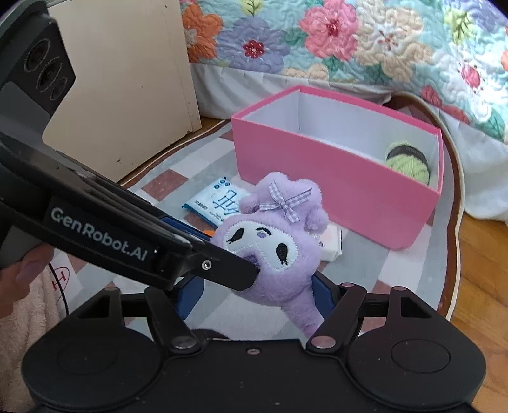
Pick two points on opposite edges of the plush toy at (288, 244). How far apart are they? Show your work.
Actual size ~ 8.3 cm
Endpoints: (253, 302), (320, 192)
Size in the image = sqrt((320 - 253)**2 + (302 - 192)**2) = 129 px
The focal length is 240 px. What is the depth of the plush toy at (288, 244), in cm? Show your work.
Depth = focal length * actual size / size in the image = 240 * 8.3 / 129 = 15.4 cm
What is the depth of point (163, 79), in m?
0.395
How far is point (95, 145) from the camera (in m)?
0.344
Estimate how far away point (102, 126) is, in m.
0.339
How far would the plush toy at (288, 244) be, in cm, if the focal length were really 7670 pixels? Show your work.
Depth = focal length * actual size / size in the image = 7670 * 8.3 / 129 = 493.5 cm
